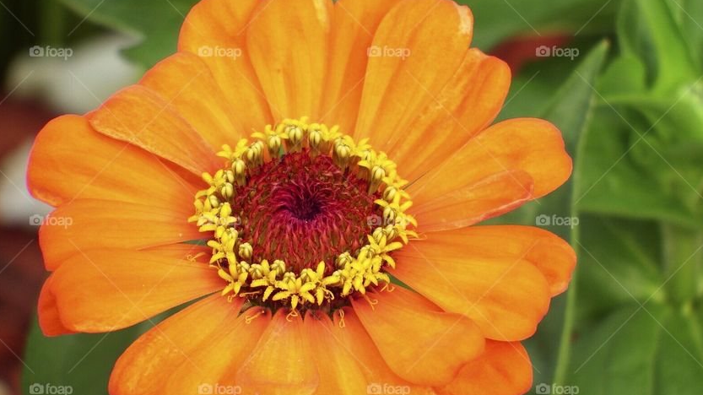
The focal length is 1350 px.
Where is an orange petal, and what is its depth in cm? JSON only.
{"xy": [130, 285], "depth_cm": 16.3}
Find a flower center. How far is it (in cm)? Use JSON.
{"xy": [303, 216], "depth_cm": 17.6}
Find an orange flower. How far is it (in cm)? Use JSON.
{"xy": [307, 223], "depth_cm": 17.4}
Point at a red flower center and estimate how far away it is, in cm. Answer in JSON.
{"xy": [304, 211], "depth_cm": 17.6}
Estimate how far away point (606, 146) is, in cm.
22.5
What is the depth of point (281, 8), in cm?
17.4
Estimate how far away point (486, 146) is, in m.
0.17
